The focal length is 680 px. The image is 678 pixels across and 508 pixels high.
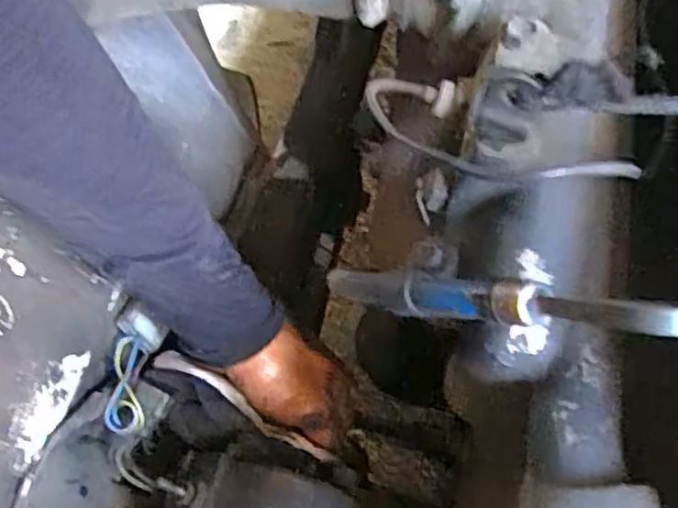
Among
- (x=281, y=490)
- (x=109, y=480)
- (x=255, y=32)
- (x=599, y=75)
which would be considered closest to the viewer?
(x=599, y=75)

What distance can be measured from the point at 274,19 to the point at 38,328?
1355 mm

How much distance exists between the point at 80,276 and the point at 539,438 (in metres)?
0.277

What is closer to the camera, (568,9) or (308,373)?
(568,9)

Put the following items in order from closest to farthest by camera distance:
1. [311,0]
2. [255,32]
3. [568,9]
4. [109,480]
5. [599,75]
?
[599,75] < [568,9] < [311,0] < [109,480] < [255,32]

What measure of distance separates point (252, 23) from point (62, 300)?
1.374 metres

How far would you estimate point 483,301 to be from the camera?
0.213m

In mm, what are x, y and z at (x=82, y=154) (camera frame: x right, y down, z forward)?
(-114, -44, 300)

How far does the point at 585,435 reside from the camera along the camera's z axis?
0.210 metres

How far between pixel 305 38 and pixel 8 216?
131.0 centimetres

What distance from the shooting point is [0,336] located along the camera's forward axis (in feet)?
1.167

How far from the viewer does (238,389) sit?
0.387 metres

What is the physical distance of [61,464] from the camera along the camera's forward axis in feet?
1.223

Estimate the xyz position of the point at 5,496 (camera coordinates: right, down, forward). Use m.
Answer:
(-0.171, 0.124, 0.343)

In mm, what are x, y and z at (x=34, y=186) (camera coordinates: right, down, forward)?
(-136, -30, 301)

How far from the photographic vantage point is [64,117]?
0.935ft

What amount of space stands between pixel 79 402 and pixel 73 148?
154 mm

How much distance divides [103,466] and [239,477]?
10.5cm

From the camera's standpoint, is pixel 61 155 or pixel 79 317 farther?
pixel 79 317

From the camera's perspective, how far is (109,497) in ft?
1.465

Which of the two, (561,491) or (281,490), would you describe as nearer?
(561,491)

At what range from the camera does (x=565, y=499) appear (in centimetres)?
20.0

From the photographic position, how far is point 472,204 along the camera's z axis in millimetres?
265
